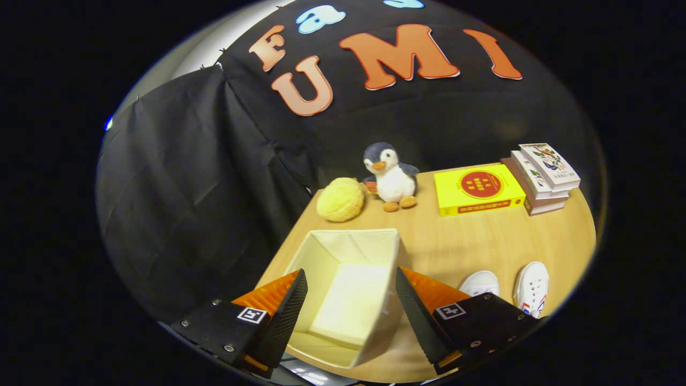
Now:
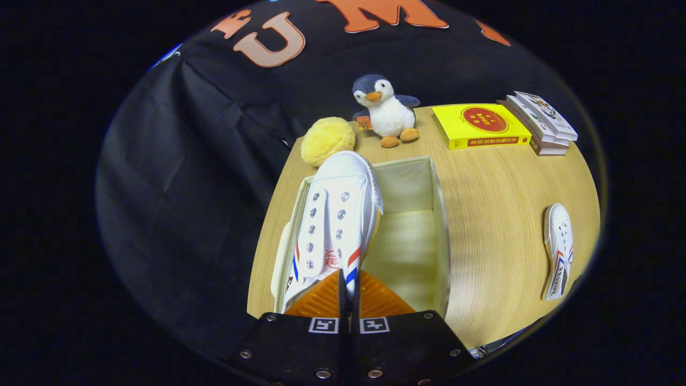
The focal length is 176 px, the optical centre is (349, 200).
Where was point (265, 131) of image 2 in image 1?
[292, 176]
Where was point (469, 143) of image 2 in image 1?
[459, 211]
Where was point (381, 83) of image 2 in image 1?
[387, 153]
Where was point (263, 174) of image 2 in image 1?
[284, 214]
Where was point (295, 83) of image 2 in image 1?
[323, 138]
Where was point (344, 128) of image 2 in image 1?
[354, 191]
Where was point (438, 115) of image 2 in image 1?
[437, 182]
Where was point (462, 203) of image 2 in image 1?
[437, 265]
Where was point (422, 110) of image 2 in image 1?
[425, 175]
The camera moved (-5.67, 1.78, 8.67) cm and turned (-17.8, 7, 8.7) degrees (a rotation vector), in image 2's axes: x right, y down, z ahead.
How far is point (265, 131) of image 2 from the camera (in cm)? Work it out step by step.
Match in image 1: (292, 176)
Lens distortion: too large to triangulate
Depth ≈ 78.1 cm
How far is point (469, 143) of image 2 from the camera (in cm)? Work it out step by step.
Match in image 1: (459, 211)
Lens distortion: too large to triangulate
Depth ≈ 33.3 cm
